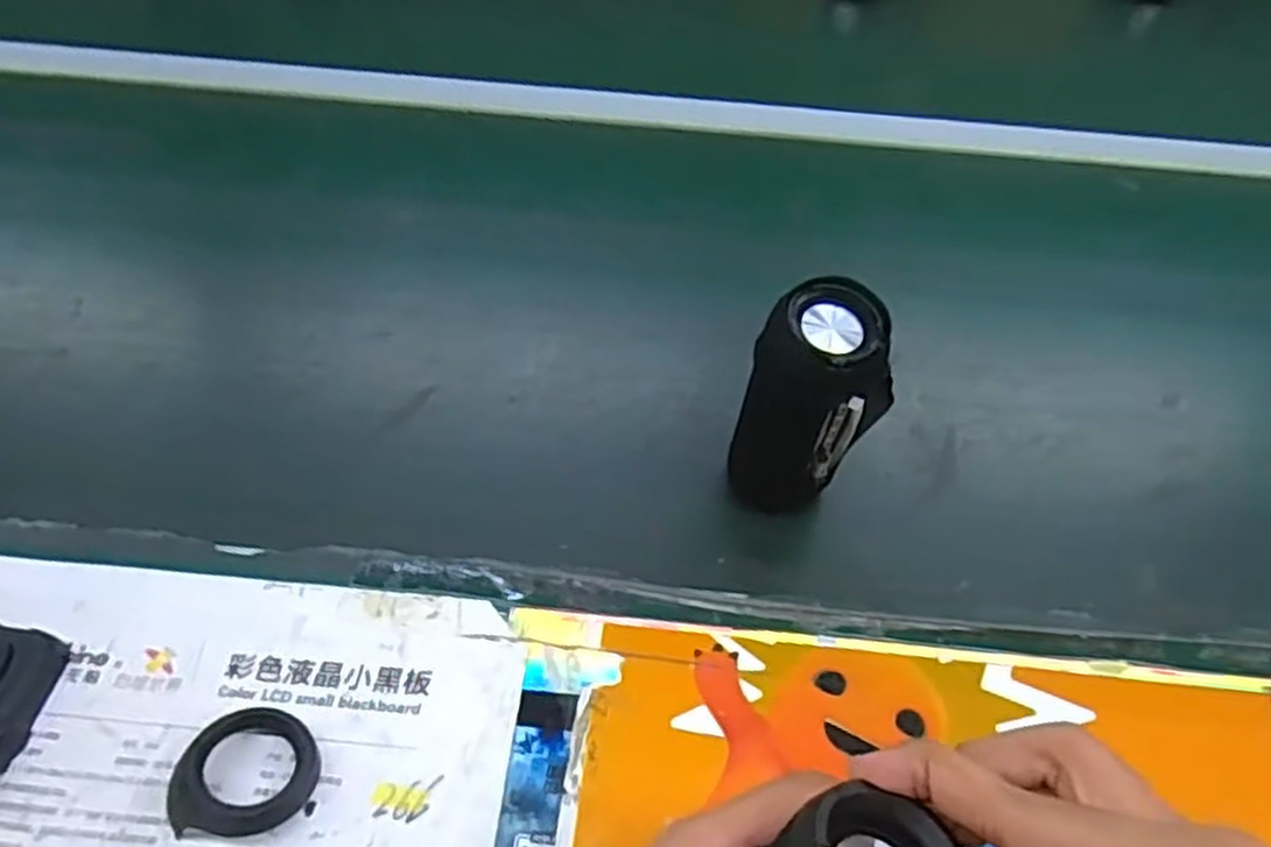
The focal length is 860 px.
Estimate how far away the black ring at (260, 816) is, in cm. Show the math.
Opposite edges: (172, 772), (321, 772)
Real span ≈ 7.1 cm
Span in the image = 321 − 172 = 149 px
Depth = focal length × real span / span in the image = 860 × 7.1 / 149 = 41.0 cm
